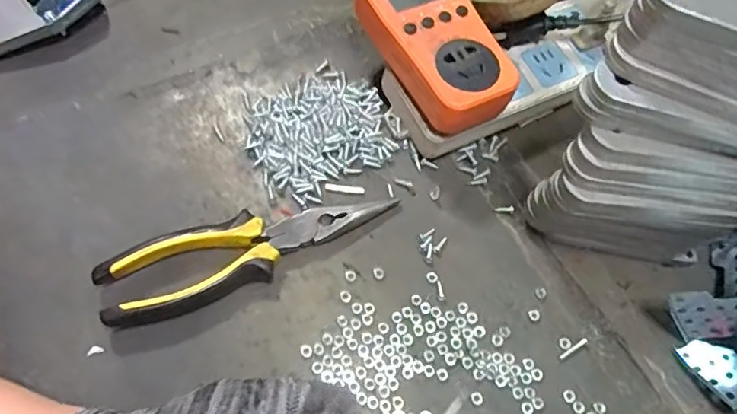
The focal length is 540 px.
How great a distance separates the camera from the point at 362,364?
0.330 metres

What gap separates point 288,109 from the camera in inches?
15.93

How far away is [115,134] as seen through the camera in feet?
1.294

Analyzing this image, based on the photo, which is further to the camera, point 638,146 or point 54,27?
point 54,27

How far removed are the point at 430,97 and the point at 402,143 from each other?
5.8 centimetres

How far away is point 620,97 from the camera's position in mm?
272

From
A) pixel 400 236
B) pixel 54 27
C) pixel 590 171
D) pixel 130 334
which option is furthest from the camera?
pixel 54 27

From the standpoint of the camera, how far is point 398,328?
1.120 feet

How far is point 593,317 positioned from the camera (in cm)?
35.3

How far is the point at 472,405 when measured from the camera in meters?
0.325

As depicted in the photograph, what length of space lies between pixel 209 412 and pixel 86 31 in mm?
353

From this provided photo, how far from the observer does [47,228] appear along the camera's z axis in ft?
1.166

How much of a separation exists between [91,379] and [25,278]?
0.265 ft

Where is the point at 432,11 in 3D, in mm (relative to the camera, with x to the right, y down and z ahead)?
(43, -132, 367)

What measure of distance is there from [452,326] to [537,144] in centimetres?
16.1

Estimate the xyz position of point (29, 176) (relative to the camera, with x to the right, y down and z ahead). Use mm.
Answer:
(-231, -20, 370)

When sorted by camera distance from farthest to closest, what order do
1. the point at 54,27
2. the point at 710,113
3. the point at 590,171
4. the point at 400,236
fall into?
the point at 54,27
the point at 400,236
the point at 590,171
the point at 710,113

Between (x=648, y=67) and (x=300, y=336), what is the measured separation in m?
0.245

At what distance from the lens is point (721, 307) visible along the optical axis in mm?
333

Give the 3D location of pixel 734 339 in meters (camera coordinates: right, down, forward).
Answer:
(0.238, 0.087, 0.355)

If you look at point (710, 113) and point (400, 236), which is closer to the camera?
point (710, 113)

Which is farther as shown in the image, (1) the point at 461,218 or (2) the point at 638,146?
(1) the point at 461,218

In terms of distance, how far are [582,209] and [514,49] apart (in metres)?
0.152
